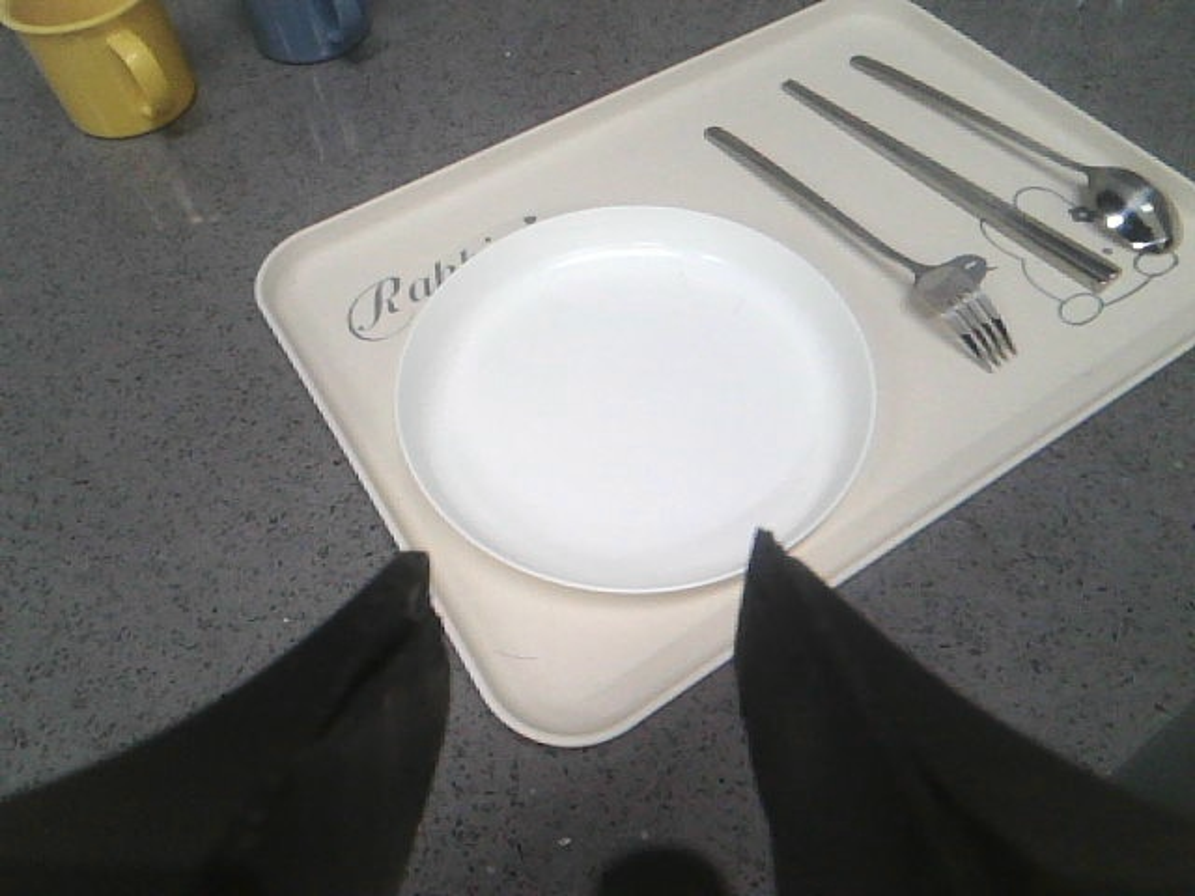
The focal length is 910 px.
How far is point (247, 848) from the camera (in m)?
0.063
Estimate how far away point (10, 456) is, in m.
0.369
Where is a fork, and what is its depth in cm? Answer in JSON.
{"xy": [947, 290], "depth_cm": 38.1}
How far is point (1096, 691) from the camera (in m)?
0.295
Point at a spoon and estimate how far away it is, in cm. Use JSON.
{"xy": [1123, 204], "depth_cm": 41.1}
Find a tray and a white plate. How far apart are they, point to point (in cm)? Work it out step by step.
Tray: pixel (570, 663), depth ≈ 30.7 cm
White plate: pixel (637, 387), depth ≈ 37.0 cm
Offset in the image plane ≈ 9.7 cm
Depth offset = 37.0 - 30.7 = 6.3 cm
Straight-line distance = √(offset in the image plane² + depth offset²) = √(9.7² + 6.3²) = 11.6 cm
